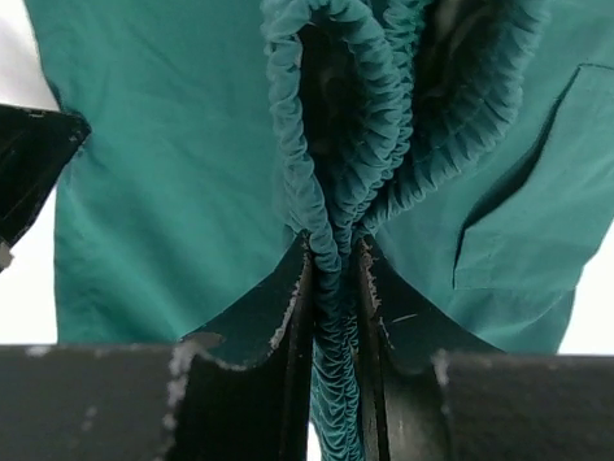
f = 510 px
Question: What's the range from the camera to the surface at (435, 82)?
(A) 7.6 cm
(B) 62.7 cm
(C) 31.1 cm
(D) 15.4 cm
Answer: (D) 15.4 cm

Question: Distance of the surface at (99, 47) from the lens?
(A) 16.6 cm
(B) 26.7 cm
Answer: (B) 26.7 cm

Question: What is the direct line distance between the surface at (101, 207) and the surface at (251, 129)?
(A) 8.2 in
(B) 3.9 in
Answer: (B) 3.9 in

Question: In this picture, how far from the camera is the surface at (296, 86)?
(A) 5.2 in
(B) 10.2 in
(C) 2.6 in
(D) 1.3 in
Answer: (A) 5.2 in

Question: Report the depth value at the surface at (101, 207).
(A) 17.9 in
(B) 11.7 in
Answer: (B) 11.7 in

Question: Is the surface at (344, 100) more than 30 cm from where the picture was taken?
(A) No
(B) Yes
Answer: (A) No

